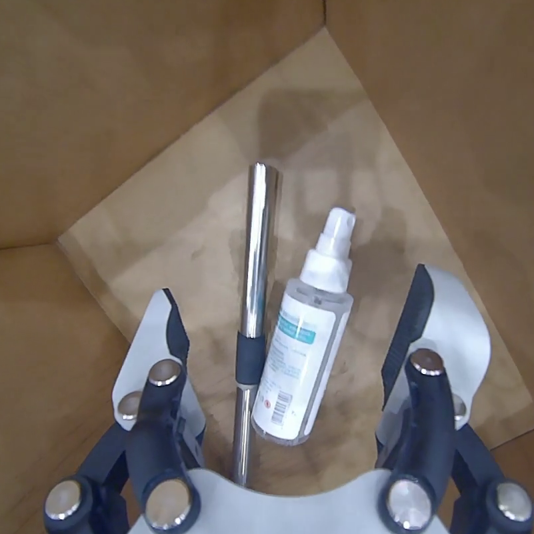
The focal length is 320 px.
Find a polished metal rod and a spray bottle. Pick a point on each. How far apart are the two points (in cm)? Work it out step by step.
Polished metal rod: at (262, 175), depth ≈ 17.9 cm
Spray bottle: at (315, 303), depth ≈ 16.9 cm
Offset in the image plane ≈ 7.6 cm
Depth offset = 17.9 - 16.9 = 1.0 cm
Distance = sqrt(offset in the image plane^2 + depth offset^2) = sqrt(7.6^2 + 1.0^2) = 7.7 cm
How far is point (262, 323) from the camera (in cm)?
20.2
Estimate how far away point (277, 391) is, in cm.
18.1
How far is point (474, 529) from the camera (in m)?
0.07
